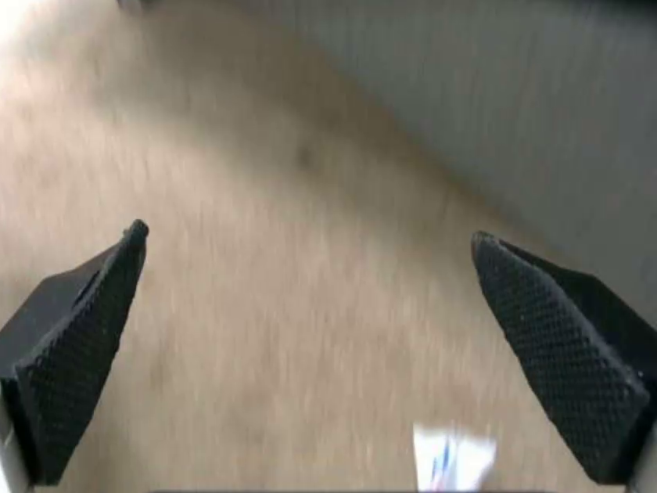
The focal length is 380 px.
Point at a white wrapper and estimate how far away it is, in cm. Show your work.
Position in the image: (454, 460)
Opposite edges: (415, 458), (494, 458)
Span in the image = 494 - 415 = 79 px
Actual span ~ 6.2 cm
Depth = focal length * actual span / span in the image = 380 * 6.2 / 79 = 29.8 cm
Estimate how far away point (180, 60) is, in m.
0.62
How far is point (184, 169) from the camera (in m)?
0.50
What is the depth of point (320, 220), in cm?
43.8
